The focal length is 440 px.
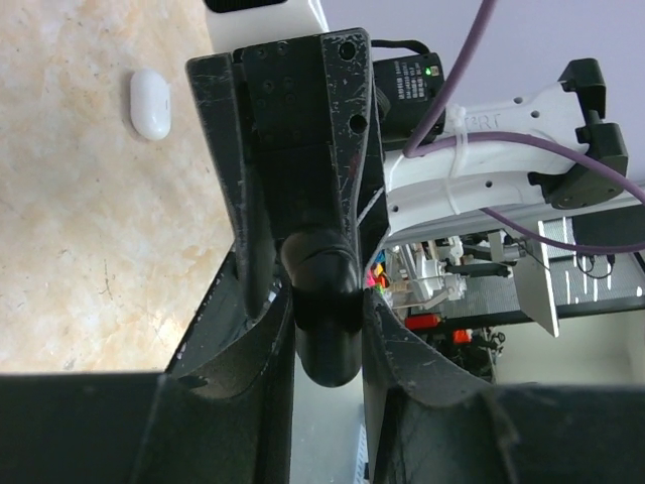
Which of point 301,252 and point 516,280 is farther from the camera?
point 516,280

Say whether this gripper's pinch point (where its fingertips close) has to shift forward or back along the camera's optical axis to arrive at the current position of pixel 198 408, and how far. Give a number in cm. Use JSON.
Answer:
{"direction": "back", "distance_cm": 10.7}

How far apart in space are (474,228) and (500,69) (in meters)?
0.273

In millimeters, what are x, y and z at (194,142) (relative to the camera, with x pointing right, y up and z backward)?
(-143, 110, -487)

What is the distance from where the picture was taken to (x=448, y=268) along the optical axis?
5.102 ft

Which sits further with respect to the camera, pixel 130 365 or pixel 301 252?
pixel 130 365

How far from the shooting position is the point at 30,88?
12.20 inches

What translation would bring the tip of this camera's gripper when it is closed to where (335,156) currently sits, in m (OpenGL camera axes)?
(0.002, 0.057, -0.043)

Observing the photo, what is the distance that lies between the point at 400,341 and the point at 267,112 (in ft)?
0.488

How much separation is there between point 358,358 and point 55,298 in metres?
0.246

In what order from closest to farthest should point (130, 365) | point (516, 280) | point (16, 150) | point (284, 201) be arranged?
1. point (284, 201)
2. point (16, 150)
3. point (130, 365)
4. point (516, 280)

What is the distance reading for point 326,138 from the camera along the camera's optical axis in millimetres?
212

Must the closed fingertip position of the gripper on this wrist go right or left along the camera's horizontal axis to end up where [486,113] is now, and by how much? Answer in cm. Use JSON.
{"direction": "right", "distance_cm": 13.2}

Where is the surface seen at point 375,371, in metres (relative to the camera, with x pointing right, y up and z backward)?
(0.012, -0.030, -0.101)

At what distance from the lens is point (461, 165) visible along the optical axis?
14.32 inches

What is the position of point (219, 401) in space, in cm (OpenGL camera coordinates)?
(-1.0, -1.6, -4.3)

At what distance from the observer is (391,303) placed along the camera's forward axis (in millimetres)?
1171

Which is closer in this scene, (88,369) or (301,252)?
(301,252)

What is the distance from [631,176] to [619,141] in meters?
0.548

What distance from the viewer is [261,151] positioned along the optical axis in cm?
21.5

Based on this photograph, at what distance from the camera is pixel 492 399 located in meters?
0.038

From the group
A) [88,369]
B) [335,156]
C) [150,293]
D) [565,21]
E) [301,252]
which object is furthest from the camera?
[565,21]

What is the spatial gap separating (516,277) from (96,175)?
1.155 meters

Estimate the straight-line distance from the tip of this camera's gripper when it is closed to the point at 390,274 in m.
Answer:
1.095

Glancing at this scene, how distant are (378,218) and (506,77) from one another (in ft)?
1.963

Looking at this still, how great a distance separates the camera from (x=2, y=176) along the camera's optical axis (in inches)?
11.06

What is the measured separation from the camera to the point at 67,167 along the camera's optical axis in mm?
327
